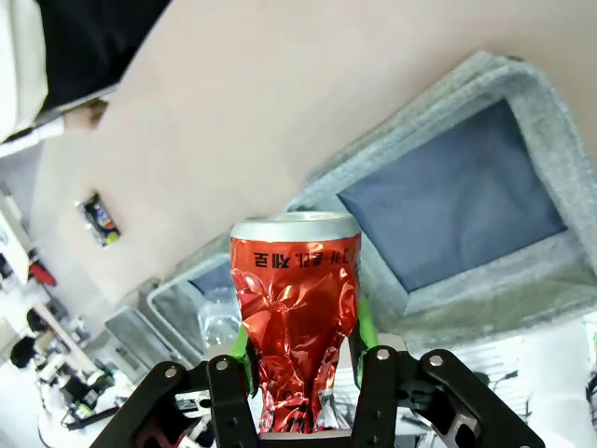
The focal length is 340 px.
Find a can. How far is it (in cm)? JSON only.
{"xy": [295, 275], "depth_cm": 11.2}
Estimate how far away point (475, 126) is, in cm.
27.0
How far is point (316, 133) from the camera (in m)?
0.357
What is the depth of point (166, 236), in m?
0.578
